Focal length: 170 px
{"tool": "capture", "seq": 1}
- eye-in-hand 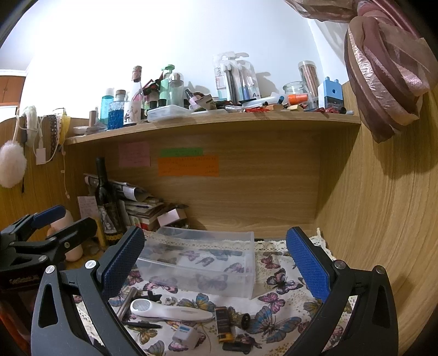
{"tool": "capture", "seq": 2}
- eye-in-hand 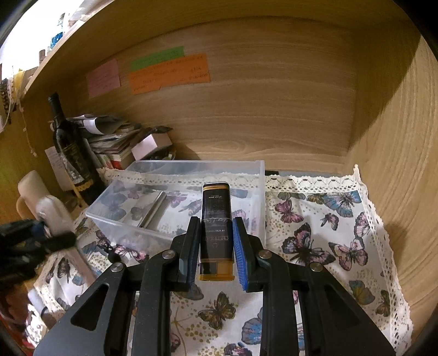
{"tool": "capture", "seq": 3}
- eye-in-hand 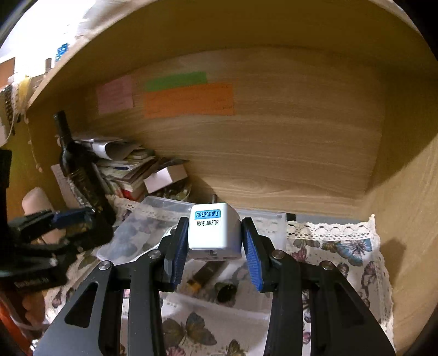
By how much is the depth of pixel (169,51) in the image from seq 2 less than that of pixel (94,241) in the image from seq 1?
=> 7.7 inches.
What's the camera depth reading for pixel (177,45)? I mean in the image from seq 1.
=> About 18.0 inches.
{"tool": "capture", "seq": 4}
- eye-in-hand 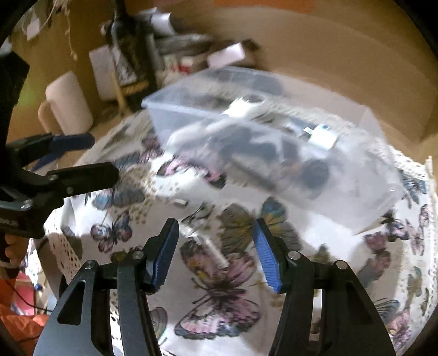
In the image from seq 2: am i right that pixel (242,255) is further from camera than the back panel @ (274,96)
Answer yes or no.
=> No.
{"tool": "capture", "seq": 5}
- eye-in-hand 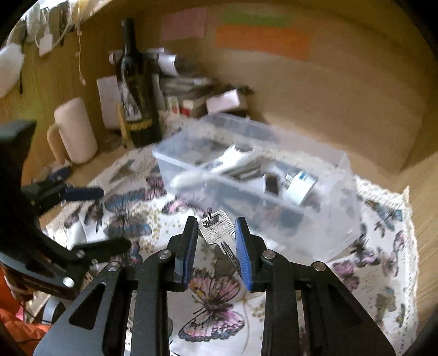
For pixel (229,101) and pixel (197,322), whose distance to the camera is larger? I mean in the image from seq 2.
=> Pixel (229,101).
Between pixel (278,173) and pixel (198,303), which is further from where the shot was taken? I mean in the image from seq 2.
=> Pixel (278,173).
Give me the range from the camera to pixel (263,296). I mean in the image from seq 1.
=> About 10.8 inches.
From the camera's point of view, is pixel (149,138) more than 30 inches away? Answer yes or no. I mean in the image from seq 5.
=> No.
